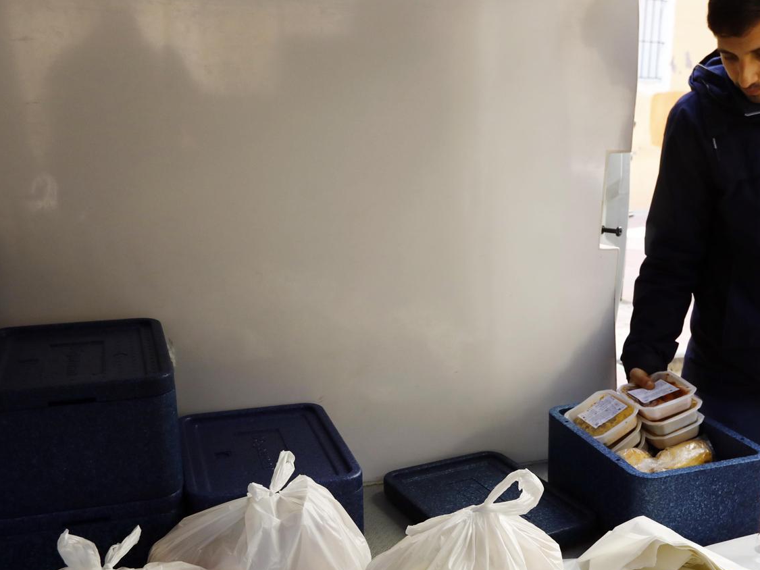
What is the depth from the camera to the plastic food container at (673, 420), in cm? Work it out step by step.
Opposite edges: (643, 430), (701, 402)
Physical size across the line of sight ≈ 13.2 cm
Size in pixels = √((701 − 643)² + (430 − 402)²) = 64 px
Focal length ≈ 850 px
Depth = focal length × physical size / size in pixels = 850 × 13.2 / 64 = 175.3 cm
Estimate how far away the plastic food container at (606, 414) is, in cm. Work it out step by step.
Opposite edges: (585, 432), (631, 400)
Physical size across the line of sight ≈ 11.3 cm
Size in pixels = √((631 − 585)² + (432 − 400)²) = 56 px
Depth = focal length × physical size / size in pixels = 850 × 11.3 / 56 = 171.5 cm
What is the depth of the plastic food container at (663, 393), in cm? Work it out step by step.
Opposite edges: (638, 412), (696, 388)
Physical size across the line of sight ≈ 12.8 cm
Size in pixels = √((696 − 638)² + (412 − 388)²) = 63 px
Depth = focal length × physical size / size in pixels = 850 × 12.8 / 63 = 172.7 cm
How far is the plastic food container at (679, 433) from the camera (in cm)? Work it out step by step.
Opposite edges: (643, 430), (703, 418)
Physical size across the line of sight ≈ 12.7 cm
Size in pixels = √((703 − 643)² + (430 − 418)²) = 61 px
Depth = focal length × physical size / size in pixels = 850 × 12.7 / 61 = 177.0 cm
